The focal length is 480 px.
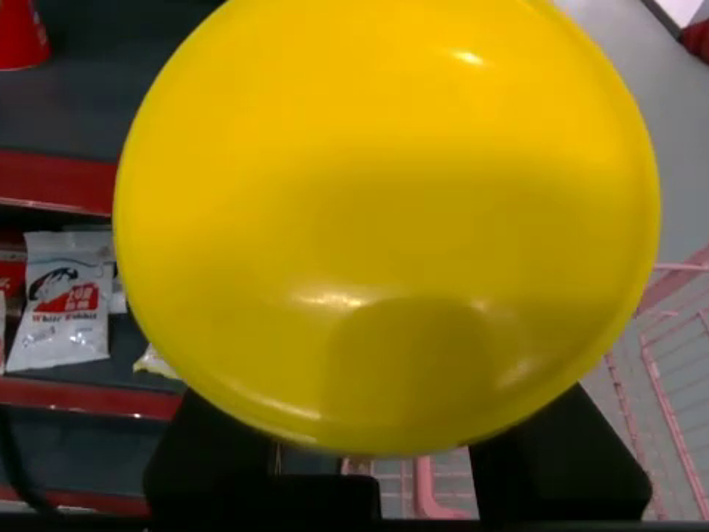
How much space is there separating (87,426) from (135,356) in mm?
441

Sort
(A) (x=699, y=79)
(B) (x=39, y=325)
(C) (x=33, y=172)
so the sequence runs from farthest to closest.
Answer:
(A) (x=699, y=79) > (B) (x=39, y=325) > (C) (x=33, y=172)

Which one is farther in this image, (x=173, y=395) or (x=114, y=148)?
(x=173, y=395)

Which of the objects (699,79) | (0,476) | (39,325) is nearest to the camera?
(39,325)

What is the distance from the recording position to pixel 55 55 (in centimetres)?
43.0

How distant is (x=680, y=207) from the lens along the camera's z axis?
2.076 meters

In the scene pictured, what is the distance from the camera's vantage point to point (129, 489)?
0.930 metres

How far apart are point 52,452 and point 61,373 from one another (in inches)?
16.68

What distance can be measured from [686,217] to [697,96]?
3.180 feet

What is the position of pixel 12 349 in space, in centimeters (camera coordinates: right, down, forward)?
(-48.3, 11.8, 65.2)

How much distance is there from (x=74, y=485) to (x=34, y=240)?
0.523m

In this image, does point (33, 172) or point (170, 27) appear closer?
point (33, 172)

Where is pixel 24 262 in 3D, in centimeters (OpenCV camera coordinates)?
(-51.3, -0.6, 71.8)

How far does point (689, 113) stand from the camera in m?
2.501

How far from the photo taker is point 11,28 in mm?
375

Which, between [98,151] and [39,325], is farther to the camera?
[39,325]

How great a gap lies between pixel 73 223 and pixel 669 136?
8.465 ft

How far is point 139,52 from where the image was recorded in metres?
0.453

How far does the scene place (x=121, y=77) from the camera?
0.418 m

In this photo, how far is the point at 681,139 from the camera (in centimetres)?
236.5

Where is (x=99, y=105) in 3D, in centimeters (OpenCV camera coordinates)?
(-21.1, -13.2, 38.6)

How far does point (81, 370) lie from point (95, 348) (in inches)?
1.37

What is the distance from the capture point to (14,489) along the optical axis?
2.972 ft
